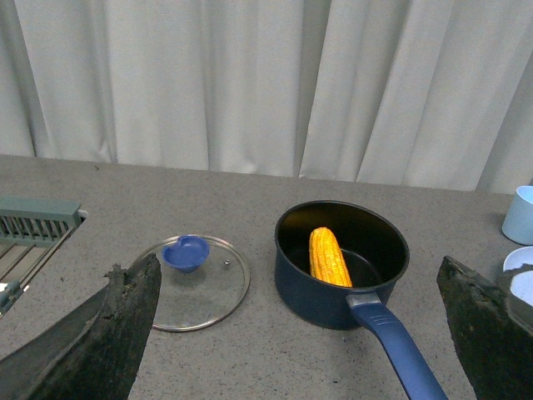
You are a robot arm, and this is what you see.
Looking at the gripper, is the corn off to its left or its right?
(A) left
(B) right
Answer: B
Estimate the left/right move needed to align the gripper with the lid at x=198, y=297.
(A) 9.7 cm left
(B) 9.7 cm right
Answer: A
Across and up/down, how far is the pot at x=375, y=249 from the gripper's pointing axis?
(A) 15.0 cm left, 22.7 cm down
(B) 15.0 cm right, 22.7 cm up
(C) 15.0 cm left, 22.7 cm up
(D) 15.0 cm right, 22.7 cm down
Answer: D
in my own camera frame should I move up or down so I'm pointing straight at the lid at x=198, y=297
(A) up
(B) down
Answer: B
